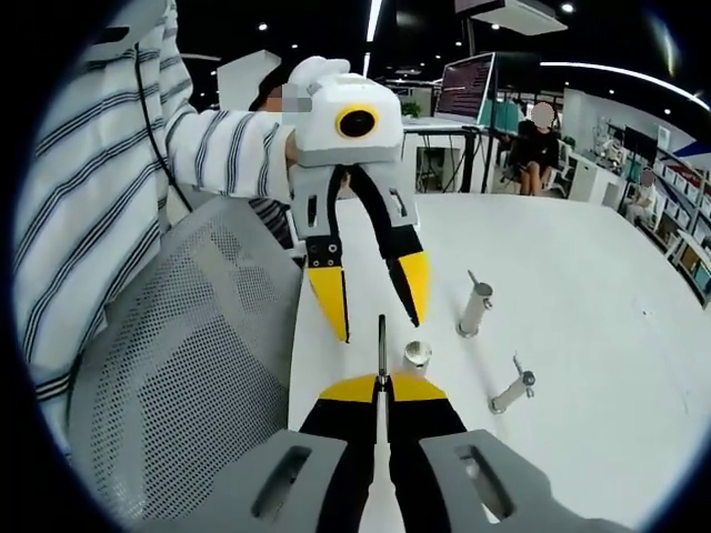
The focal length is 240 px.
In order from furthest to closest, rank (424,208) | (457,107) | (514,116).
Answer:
(514,116) > (457,107) > (424,208)

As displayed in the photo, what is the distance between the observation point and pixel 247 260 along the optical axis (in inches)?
9.98

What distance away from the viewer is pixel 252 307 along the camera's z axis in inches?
9.53

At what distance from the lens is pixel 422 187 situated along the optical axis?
7.547ft

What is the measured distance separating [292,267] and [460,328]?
239 millimetres

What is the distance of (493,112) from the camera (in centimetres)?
128.5

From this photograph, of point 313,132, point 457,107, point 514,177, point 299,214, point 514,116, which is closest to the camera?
point 313,132

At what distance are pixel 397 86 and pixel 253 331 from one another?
5.96 m

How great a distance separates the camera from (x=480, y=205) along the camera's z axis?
0.49m

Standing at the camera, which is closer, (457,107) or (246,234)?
(246,234)

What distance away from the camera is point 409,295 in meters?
0.15

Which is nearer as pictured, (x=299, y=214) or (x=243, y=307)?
(x=299, y=214)

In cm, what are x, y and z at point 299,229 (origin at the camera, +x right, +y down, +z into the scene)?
(-4.8, -2.8, 15.0)

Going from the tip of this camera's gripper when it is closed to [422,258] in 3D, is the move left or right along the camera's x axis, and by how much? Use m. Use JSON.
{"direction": "right", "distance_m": 0.032}

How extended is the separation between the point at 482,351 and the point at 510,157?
2276 mm

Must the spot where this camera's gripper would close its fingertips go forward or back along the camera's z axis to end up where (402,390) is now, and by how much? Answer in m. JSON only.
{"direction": "back", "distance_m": 0.033}

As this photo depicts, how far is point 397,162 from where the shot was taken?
175 mm

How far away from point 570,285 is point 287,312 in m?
0.43

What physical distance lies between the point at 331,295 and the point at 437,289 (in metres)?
0.19

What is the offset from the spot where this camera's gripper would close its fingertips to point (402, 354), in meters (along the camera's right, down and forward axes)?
(0.028, 0.022, 0.098)

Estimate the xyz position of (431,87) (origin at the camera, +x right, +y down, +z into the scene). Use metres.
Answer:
(1.442, -4.372, 4.170)

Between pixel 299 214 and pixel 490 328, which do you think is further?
pixel 490 328

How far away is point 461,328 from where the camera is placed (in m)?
0.23

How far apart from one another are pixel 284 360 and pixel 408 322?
0.15m

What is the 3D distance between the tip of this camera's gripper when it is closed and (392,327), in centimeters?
12.7

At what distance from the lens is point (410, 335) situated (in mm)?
240

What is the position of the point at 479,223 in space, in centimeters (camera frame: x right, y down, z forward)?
(21.6, -9.4, 42.5)
